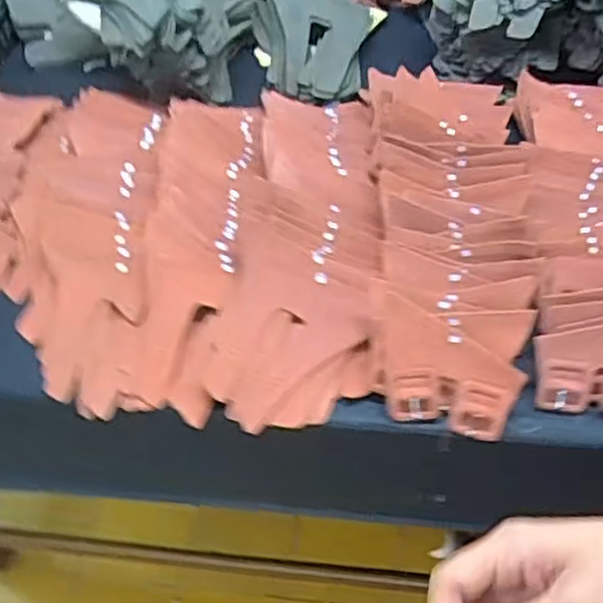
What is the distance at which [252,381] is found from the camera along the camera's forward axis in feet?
2.347

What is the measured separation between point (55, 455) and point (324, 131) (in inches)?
18.59

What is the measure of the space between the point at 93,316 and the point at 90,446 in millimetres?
135

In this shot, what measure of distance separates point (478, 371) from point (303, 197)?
25.1 cm

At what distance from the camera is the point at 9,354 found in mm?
773

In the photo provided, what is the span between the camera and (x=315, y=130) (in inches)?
34.11

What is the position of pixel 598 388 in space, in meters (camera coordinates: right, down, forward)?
(0.282, 0.083, 0.685)

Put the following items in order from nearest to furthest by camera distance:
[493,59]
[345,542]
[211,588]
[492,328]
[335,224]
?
[492,328]
[335,224]
[493,59]
[345,542]
[211,588]

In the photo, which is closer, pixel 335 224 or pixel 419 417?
pixel 419 417

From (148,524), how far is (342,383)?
64.3 centimetres

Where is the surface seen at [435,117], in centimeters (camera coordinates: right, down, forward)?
(14.9, -20.3, 82.7)

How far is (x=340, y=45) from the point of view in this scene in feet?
3.270

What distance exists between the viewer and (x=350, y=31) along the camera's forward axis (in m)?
0.996

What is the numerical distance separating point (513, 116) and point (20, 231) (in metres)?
0.576

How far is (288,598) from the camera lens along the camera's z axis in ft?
4.311

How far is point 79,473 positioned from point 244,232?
14.42 inches

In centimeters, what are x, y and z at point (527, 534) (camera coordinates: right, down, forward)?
(10.7, 11.0, 33.9)

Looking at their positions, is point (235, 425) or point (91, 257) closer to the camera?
point (235, 425)

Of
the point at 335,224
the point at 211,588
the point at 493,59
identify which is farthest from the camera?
the point at 211,588

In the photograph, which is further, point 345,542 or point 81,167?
point 345,542

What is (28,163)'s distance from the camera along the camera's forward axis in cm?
86.9

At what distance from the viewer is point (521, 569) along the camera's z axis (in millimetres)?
328

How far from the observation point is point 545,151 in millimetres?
815
